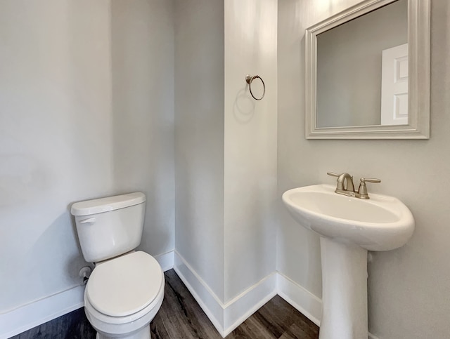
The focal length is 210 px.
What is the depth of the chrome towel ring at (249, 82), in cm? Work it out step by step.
Edges: (250, 75), (259, 100)
Real span ≈ 16.6 cm
Span in pixels = √((259 − 250)² + (100 − 75)²) = 27 px
Depth = focal length × real span ÷ span in pixels = 210 × 16.6 ÷ 27 = 129.1 cm
